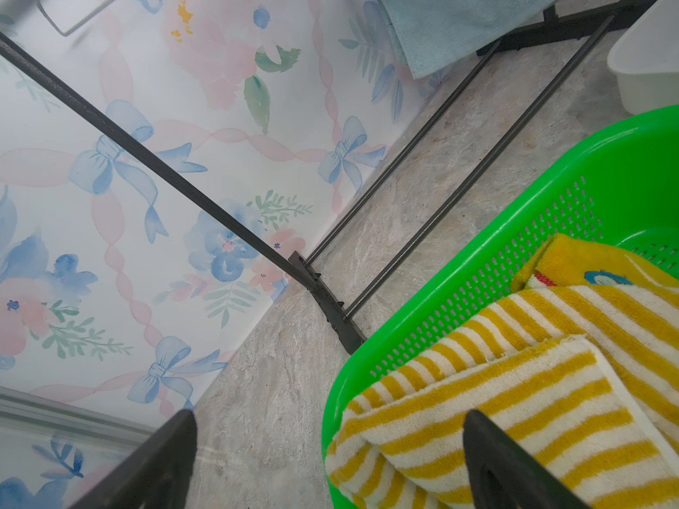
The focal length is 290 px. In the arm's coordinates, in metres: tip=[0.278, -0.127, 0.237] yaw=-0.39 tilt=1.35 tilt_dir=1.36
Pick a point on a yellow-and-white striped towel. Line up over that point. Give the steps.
Yellow-and-white striped towel: at (550, 397)
Going straight down, the gripper lands at: (459, 479)
Gap right in the image ≈ 0.056 m
Gap up in the image ≈ 0.033 m
Image right, in the arm's axes = (cos(yaw), sin(yaw)) = (cos(-0.39), sin(-0.39)) = (0.925, -0.380)
Image up, in the arm's axes = (-sin(yaw), cos(yaw)) = (0.380, 0.925)
Move = gap right × image right + gap up × image up = 0.056 × (0.925, -0.380) + 0.033 × (0.380, 0.925) = (0.064, 0.009) m
Target = tip + move = (0.278, -0.127) + (0.064, 0.009) = (0.342, -0.118) m
Distance to move = √(0.064² + 0.009²) = 0.065 m
Already lined up (within 0.02 m)? 0.065 ≥ 0.02, so no
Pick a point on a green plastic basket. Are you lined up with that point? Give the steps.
Green plastic basket: at (596, 153)
Going straight down, the gripper lands at: (459, 479)
Gap right in the image ≈ 0.166 m
Gap up in the image ≈ 0.187 m
Image right, in the arm's axes = (cos(yaw), sin(yaw)) = (cos(-0.39), sin(-0.39)) = (0.925, -0.380)
Image up, in the arm's axes = (-sin(yaw), cos(yaw)) = (0.380, 0.925)
Move = gap right × image right + gap up × image up = 0.166 × (0.925, -0.380) + 0.187 × (0.380, 0.925) = (0.225, 0.110) m
Target = tip + move = (0.278, -0.127) + (0.225, 0.110) = (0.503, -0.017) m
Distance to move = √(0.225² + 0.110²) = 0.250 m
Lined up (within 0.02 m)? 0.250 ≥ 0.02, so no
